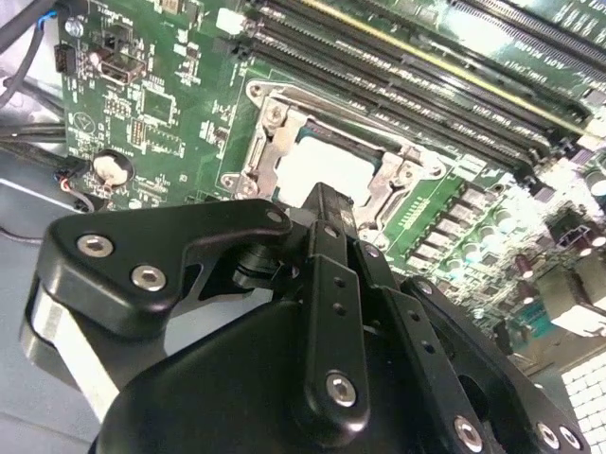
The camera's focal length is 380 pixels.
The cpu @ <327, 165> lies at roughly 186 mm from the camera.
The picture puts the spot at pixel <504, 113> at a depth of 159 mm.
The picture puts the spot at pixel <291, 26> at a depth of 153 mm.
Behind the spot at pixel <404, 289>, at a greater camera distance, sits the spot at pixel <462, 173>, by 61 mm.
The cpu @ <327, 165> and the spot at pixel <404, 289> sit about 84 mm from each other.
Checking the spot at pixel <507, 431> against the spot at pixel <447, 176>, the one with less depth is the spot at pixel <507, 431>.
A straight line from the spot at pixel <387, 207> to the spot at pixel <507, 431> would be 128 mm long.
The spot at pixel <387, 207> appears at a camera distance of 199 mm.
